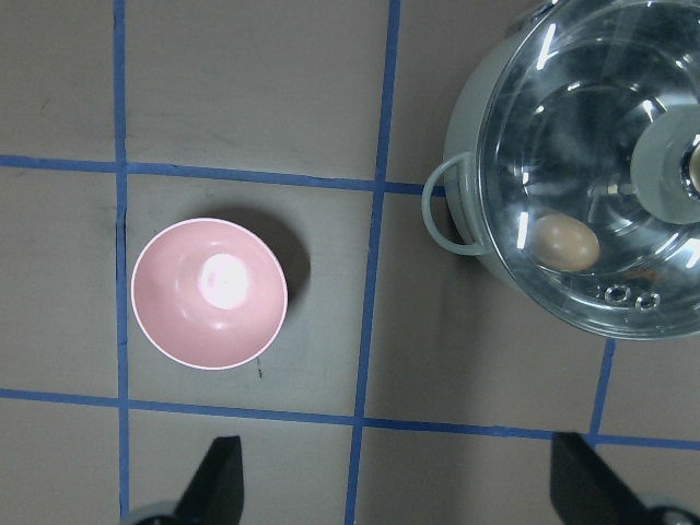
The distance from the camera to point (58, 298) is 0.492 m.
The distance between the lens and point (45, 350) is 0.503 m.
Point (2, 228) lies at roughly 0.480 m from the camera.
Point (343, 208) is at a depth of 0.472 m.
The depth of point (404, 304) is 0.489 m.
